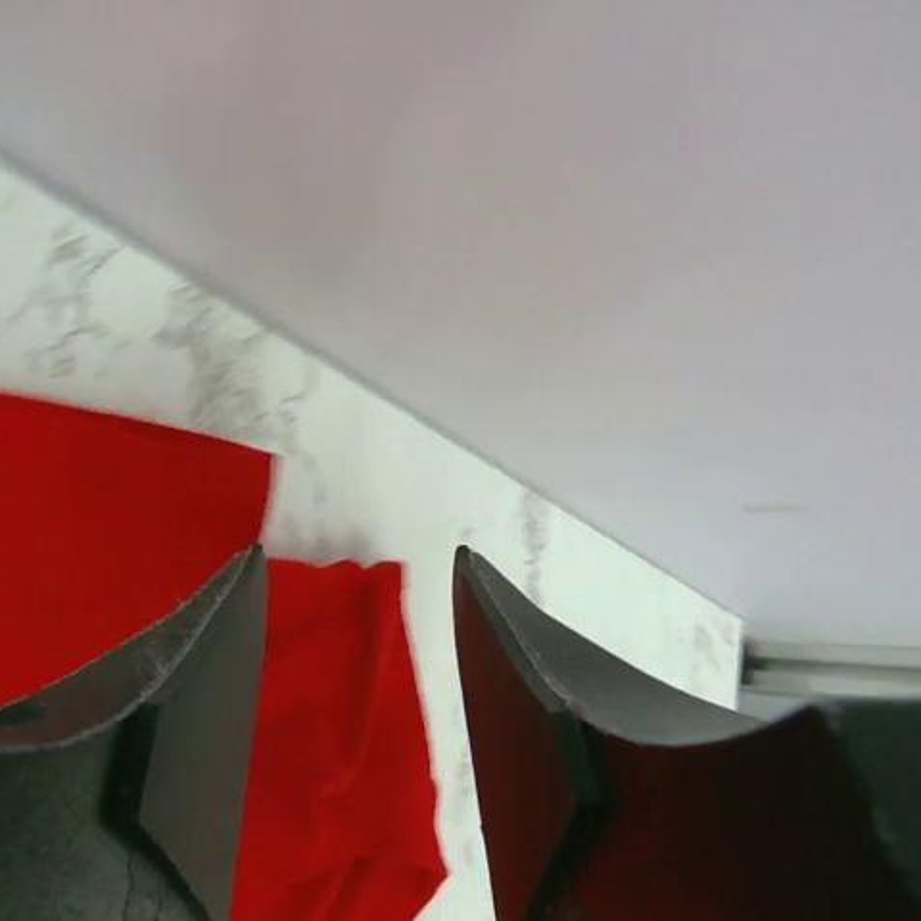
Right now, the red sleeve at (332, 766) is 11 cm from the gripper tips.
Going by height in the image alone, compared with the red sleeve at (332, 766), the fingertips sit higher.
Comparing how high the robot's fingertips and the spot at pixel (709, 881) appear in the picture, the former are higher.
